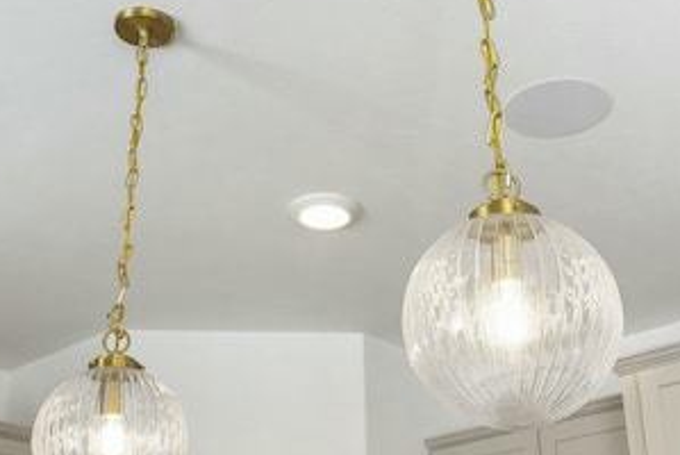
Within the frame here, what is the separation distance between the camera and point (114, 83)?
205 centimetres

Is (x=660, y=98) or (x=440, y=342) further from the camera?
(x=660, y=98)

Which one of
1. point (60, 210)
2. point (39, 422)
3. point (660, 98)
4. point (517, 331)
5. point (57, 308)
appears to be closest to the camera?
point (517, 331)

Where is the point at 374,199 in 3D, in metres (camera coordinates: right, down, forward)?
(0.09, -0.07, 2.53)

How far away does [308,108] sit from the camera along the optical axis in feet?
7.05

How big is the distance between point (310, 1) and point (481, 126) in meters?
0.57

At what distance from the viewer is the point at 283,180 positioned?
8.02 feet

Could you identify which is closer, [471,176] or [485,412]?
[485,412]

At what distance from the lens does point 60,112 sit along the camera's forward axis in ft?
7.07

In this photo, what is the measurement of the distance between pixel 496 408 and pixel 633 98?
1187mm

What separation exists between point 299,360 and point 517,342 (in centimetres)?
231

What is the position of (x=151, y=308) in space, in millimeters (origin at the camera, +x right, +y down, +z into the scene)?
(-603, 258, 3175)

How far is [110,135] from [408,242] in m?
0.91

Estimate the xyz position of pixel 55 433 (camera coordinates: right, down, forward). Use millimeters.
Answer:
(-457, 331, 1595)

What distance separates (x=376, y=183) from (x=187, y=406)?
4.03 ft

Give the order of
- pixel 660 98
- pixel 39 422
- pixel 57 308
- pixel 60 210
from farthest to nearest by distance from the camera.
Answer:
pixel 57 308
pixel 60 210
pixel 660 98
pixel 39 422

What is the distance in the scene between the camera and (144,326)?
10.9 feet

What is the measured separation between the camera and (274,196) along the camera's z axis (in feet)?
8.26

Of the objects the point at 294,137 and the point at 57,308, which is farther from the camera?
the point at 57,308

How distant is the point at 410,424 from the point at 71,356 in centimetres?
122

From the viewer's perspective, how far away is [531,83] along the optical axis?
206 cm

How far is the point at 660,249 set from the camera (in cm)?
278

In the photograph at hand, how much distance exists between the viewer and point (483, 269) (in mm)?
1132
